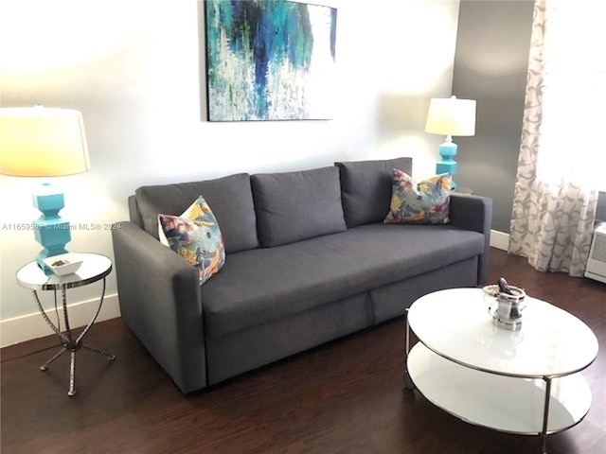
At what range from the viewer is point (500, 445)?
1950 mm

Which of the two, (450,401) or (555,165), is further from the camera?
(555,165)

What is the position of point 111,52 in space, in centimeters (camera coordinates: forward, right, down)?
(260, -102, -93)

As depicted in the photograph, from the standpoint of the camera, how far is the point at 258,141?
10.7 ft

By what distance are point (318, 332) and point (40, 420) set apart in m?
1.30

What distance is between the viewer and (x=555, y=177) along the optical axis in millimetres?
3723

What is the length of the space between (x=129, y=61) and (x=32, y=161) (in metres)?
0.94

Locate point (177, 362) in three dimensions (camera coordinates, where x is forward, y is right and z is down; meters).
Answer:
(2.12, -0.55, 0.59)

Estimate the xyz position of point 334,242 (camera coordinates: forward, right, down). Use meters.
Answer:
(3.00, 0.19, 0.10)

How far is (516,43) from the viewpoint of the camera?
3.97 meters

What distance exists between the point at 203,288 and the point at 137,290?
38 centimetres

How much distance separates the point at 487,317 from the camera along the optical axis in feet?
7.10

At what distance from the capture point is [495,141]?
14.0ft

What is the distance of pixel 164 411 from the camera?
6.88 ft

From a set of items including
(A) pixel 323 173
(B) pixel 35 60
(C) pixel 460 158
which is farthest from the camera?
(C) pixel 460 158

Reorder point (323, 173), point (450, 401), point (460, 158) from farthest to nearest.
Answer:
point (460, 158)
point (323, 173)
point (450, 401)

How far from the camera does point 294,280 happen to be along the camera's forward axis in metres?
2.41

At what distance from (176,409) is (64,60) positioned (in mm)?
1801

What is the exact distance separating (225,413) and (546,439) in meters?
1.32

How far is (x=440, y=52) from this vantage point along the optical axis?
4293mm

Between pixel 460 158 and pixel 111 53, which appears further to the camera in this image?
pixel 460 158

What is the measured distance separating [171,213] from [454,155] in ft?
9.10

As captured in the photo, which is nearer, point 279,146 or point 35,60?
point 35,60
